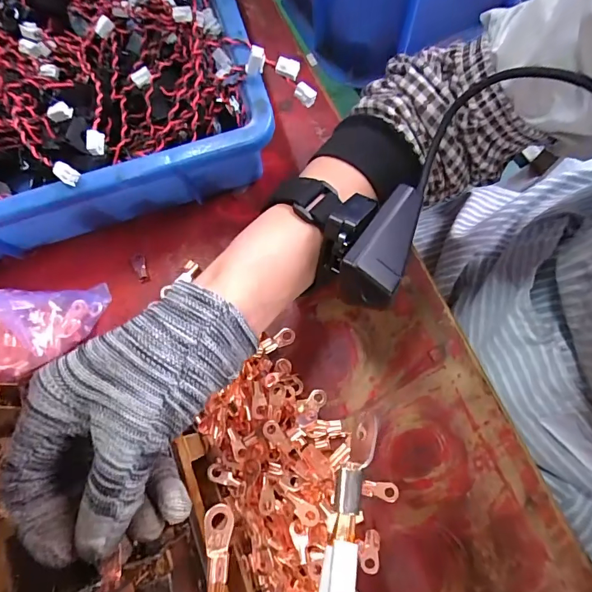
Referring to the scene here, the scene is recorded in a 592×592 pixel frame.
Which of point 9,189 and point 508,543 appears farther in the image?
point 9,189

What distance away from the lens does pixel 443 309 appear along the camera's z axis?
0.297m

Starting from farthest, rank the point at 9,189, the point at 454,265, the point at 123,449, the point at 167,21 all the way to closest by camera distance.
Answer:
the point at 454,265, the point at 9,189, the point at 167,21, the point at 123,449

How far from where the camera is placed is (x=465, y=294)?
0.440 metres

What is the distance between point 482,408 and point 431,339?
56 mm

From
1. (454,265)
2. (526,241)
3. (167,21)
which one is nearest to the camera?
(167,21)

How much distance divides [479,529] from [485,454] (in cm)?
4.6

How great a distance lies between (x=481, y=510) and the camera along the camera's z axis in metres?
0.263

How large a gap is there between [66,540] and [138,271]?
0.645ft

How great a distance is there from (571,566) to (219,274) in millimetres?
276

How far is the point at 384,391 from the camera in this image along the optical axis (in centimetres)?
28.7

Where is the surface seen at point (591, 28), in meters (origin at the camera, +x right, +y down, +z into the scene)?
(0.133, -0.121, 0.186)

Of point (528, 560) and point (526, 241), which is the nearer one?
point (528, 560)

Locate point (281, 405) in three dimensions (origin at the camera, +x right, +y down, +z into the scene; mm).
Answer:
(-10, 75, 282)

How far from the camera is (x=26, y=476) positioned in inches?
6.72

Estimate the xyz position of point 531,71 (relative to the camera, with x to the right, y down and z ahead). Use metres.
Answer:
(0.121, -0.115, 0.211)

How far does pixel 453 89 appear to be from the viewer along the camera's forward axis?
25.5 cm

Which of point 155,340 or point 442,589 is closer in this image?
point 155,340

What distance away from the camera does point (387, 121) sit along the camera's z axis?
254 mm

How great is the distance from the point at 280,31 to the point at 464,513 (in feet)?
1.374

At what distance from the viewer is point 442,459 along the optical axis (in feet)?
0.897

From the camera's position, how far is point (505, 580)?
254mm

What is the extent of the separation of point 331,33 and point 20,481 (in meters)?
0.406
